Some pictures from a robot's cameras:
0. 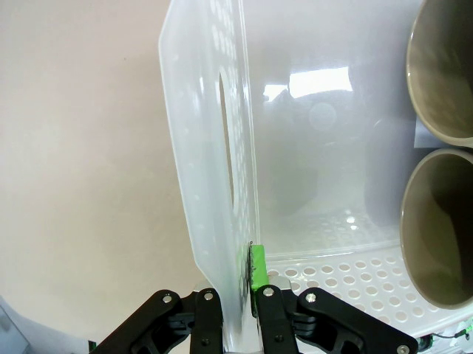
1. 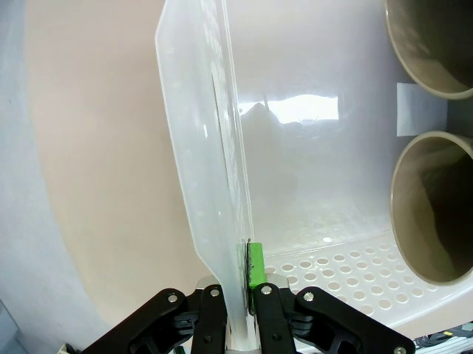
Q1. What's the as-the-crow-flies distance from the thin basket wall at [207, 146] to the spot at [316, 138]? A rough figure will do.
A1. Around 14 centimetres.

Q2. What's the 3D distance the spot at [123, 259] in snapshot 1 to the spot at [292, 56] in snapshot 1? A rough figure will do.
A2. Around 24 centimetres.

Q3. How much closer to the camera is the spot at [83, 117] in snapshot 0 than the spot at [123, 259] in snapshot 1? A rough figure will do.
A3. 8 centimetres.

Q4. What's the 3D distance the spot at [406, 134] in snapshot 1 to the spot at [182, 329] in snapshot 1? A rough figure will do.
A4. Around 21 centimetres.

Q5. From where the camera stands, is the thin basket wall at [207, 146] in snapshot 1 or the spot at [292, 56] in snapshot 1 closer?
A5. The thin basket wall at [207, 146] in snapshot 1.

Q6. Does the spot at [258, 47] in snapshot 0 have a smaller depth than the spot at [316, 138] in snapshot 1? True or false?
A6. True.

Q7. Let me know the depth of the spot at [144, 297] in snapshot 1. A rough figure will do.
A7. Around 27 centimetres.

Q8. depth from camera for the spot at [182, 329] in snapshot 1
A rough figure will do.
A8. Around 10 centimetres.

